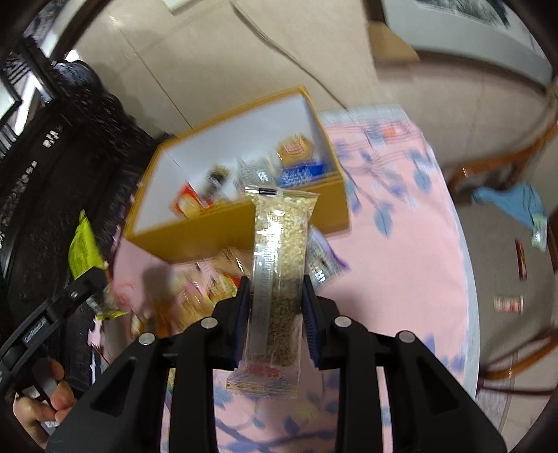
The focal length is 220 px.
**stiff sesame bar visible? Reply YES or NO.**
YES

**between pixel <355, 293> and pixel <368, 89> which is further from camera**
pixel <368, 89>

